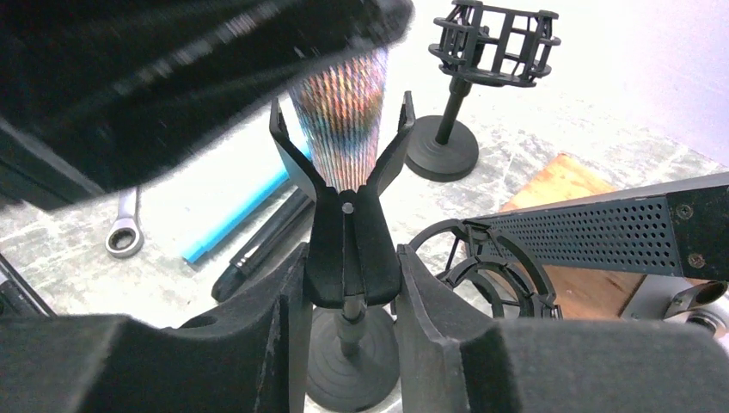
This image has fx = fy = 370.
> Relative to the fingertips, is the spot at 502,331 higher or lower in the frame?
Lower.
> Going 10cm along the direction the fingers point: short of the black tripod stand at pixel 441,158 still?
Yes.
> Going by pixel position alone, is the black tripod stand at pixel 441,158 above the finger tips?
Yes.
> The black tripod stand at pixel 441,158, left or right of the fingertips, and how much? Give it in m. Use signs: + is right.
+0.098
